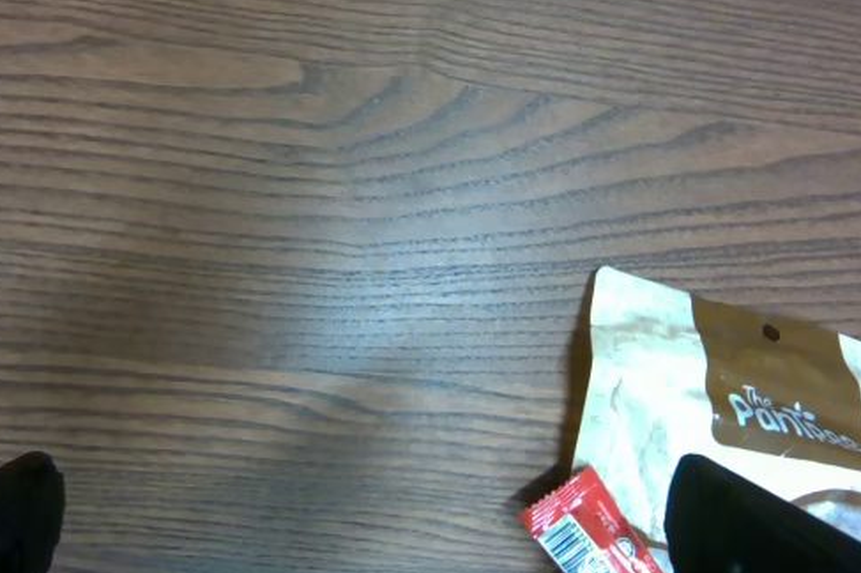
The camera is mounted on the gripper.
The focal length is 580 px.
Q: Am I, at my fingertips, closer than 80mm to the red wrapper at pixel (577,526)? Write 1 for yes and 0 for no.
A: 0
